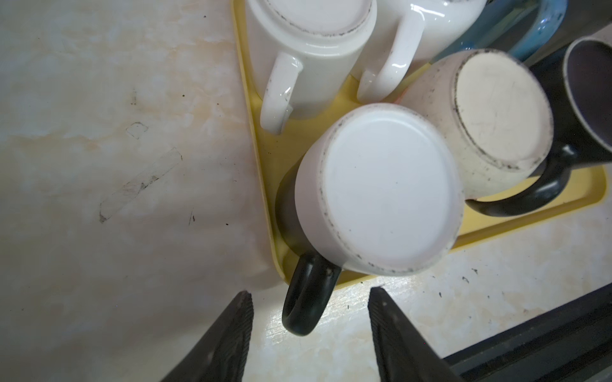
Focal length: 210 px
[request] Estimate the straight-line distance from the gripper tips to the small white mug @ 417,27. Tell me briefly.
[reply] 0.166 metres, roughly.
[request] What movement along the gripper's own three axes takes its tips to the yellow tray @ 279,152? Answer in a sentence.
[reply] Head 0.024 metres left, 0.026 metres up and 0.117 metres forward.
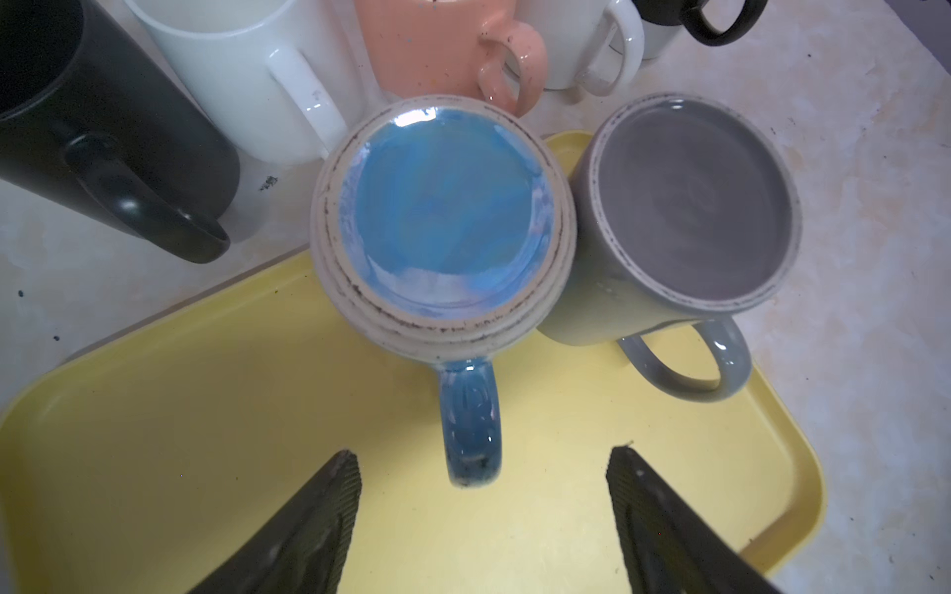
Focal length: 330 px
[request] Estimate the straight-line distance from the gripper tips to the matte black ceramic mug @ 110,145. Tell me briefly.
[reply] 0.188 metres, roughly.
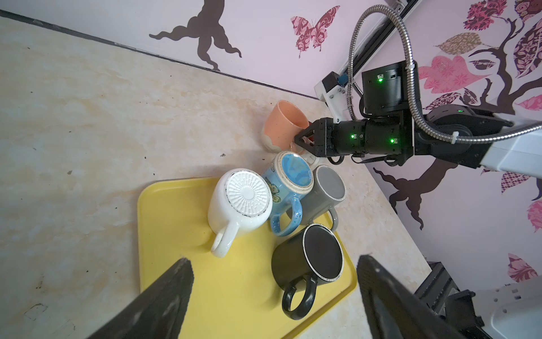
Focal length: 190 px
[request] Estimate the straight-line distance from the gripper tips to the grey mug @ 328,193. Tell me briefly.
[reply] 0.270 metres, roughly.
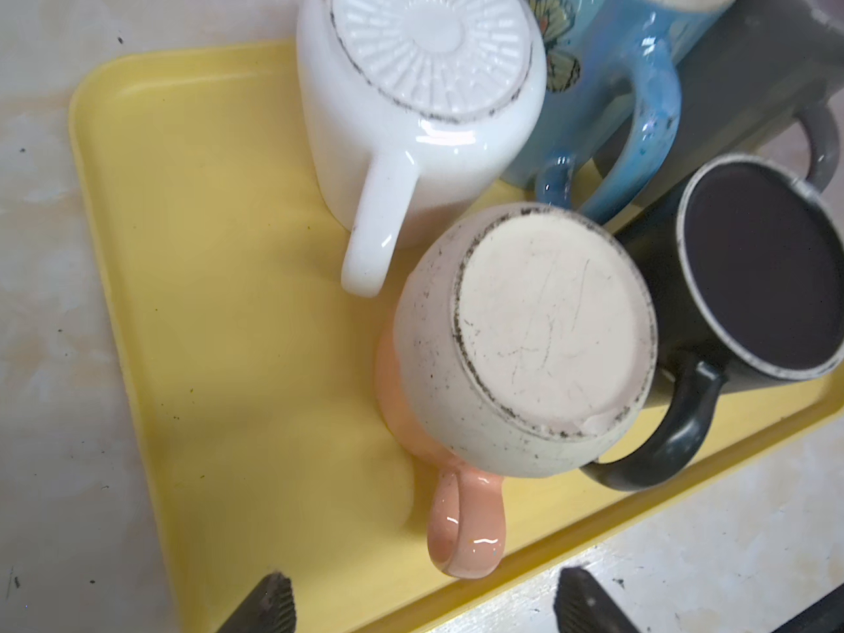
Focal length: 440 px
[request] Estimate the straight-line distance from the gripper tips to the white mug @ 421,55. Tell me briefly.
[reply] 0.155 metres, roughly.
